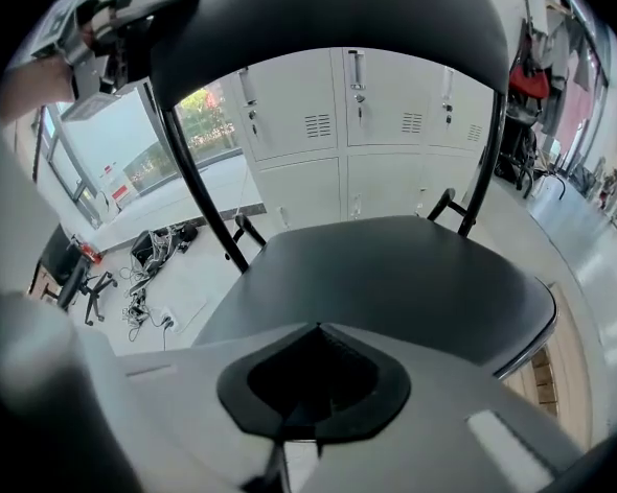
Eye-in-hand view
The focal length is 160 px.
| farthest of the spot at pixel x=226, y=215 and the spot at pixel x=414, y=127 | The spot at pixel x=226, y=215. |
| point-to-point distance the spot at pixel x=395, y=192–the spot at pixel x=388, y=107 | 314 mm. |
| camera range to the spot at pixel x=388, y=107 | 322 mm. |
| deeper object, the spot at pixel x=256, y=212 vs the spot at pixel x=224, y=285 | The spot at pixel x=256, y=212. |
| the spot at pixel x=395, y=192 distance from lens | 546 mm. |
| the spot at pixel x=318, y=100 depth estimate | 328 mm. |
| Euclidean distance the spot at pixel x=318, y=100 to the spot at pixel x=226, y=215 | 1042 mm. |
